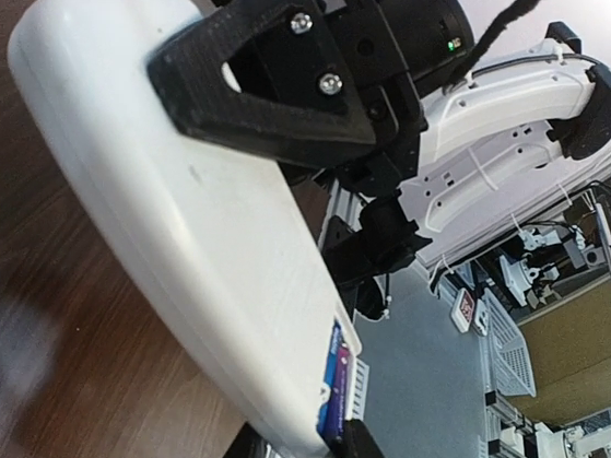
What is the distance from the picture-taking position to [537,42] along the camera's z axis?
1.489 feet

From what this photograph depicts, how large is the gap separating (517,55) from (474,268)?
902 millimetres

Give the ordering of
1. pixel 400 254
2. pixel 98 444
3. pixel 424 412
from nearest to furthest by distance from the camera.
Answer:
pixel 98 444 < pixel 400 254 < pixel 424 412

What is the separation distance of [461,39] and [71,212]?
1.101 feet

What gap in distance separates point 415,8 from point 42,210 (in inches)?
12.88

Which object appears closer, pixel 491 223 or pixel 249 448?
pixel 249 448

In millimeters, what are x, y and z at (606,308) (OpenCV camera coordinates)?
(2263, 567, 2086)

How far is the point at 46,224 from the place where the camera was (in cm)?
27.0

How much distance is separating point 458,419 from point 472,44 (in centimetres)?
60.5

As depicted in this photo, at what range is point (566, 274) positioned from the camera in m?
2.794

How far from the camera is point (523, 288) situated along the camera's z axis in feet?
3.877

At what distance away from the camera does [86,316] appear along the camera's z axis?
0.259 m

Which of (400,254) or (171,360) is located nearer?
(171,360)

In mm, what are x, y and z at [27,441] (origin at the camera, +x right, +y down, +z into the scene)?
(-193, 145, 175)

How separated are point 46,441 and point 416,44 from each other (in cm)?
34.3

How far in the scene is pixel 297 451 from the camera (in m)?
0.075

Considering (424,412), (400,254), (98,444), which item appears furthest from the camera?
(424,412)

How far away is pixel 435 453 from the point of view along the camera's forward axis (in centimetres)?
46.2

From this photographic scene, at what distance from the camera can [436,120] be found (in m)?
0.242

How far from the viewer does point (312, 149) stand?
0.299 ft

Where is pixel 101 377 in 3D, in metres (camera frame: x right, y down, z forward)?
(-0.160, 0.115, 0.240)

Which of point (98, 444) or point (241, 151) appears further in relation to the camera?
point (98, 444)

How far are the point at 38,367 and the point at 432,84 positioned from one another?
33.4cm
